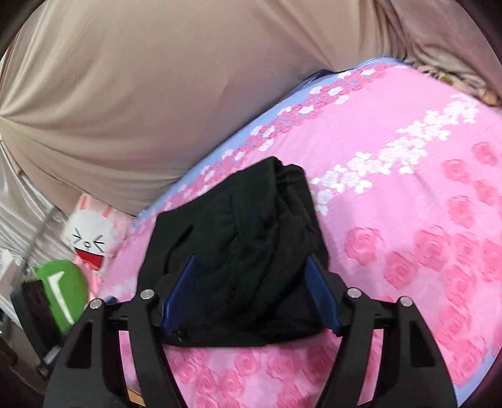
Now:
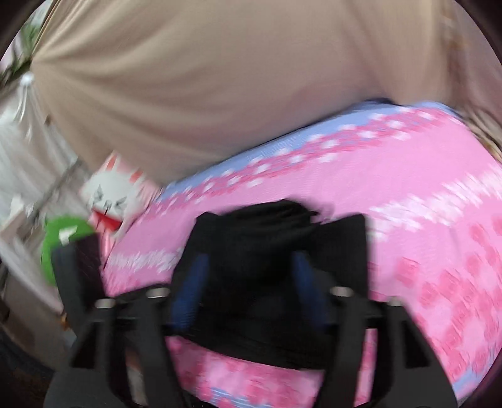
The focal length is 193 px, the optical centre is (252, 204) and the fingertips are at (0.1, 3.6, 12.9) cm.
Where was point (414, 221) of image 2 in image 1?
[365, 181]
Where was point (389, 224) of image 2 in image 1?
[334, 193]
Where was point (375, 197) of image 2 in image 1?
[317, 168]
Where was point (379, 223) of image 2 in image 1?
[321, 195]
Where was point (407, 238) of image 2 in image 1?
[359, 203]
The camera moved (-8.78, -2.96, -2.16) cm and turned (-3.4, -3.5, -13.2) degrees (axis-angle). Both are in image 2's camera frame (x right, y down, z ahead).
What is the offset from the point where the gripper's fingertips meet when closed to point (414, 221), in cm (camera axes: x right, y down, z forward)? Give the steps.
In image 1: (365, 181)
Lens distortion: too large to triangulate
Depth by eye ≈ 19.7 cm
Right of the camera ≈ 22.7 cm
Down from the camera ≈ 2.3 cm
Offset = (right, down, depth) - fingertips = (22.7, 2.3, 19.7) - (0.1, 3.6, 12.9) = (22.6, -1.3, 6.8) cm
Between the fingers? no
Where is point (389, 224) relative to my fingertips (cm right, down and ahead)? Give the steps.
In image 1: (334, 193)
Lens distortion: too large to triangulate
Depth by eye ≈ 22.0 cm
Right of the camera ≈ 19.2 cm
Down from the camera ≈ 2.8 cm
Offset = (right, down, depth) - fingertips = (19.2, 2.8, 22.0) - (0.1, 3.6, 12.9) = (19.1, -0.8, 9.1) cm
Between the fingers? no
